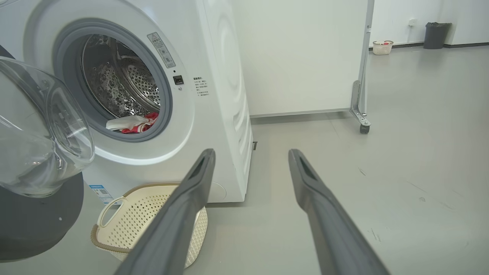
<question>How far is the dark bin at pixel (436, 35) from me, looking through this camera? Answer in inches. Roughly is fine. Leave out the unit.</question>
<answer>81</answer>
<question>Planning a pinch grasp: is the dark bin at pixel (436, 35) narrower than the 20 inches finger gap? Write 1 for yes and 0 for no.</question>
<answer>1</answer>
